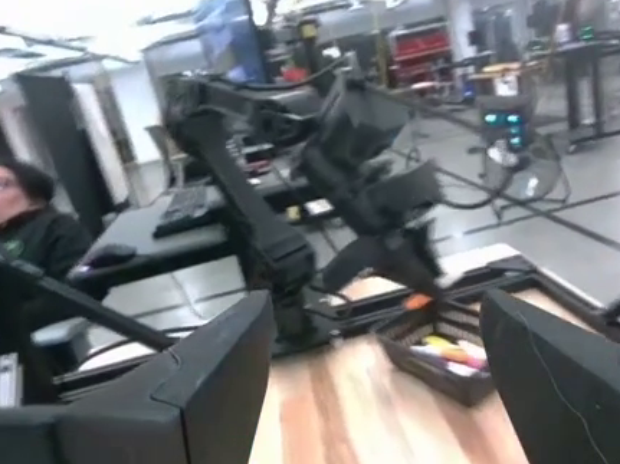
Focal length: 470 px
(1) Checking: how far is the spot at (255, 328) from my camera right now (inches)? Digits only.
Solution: 3.5
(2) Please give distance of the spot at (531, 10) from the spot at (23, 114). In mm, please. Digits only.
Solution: 4396
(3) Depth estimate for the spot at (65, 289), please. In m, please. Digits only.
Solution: 0.610
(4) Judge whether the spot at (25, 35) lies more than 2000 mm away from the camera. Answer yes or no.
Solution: Yes.
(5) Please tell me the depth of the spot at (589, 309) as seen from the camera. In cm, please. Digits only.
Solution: 57.5
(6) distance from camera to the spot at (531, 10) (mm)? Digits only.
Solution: 4181
